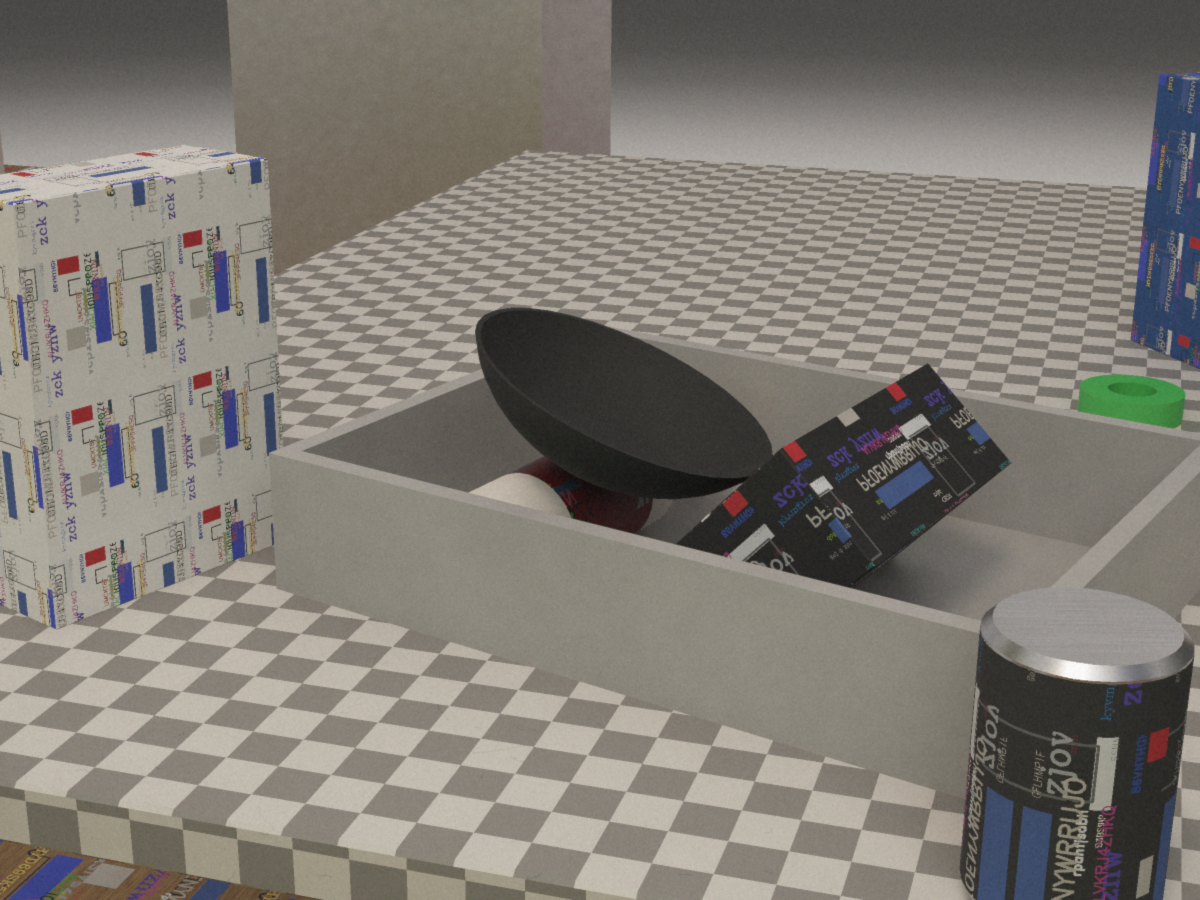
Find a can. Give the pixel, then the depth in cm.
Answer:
[1074,747], 61.4 cm

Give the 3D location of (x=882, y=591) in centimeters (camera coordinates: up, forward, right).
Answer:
(-7.3, 92.9, 14.6)

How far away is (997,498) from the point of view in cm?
101.1

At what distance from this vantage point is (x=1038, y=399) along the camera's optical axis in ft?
4.102

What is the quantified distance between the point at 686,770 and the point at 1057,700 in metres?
0.196

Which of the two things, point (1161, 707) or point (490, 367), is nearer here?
point (1161, 707)

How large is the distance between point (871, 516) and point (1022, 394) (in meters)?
0.489

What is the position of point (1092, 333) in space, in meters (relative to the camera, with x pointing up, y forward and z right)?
(0.092, 1.414, 0.388)

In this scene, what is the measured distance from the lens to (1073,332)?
4.645 feet

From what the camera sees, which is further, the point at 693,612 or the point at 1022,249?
the point at 1022,249

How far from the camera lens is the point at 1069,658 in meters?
0.612

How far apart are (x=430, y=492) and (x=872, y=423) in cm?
21.4

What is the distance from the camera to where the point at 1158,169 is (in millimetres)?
1340

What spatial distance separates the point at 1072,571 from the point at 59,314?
0.479m

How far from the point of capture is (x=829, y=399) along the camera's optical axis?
1053 mm

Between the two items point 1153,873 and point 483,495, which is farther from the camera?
point 483,495

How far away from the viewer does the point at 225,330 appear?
36.56 inches

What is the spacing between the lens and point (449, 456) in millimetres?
1021
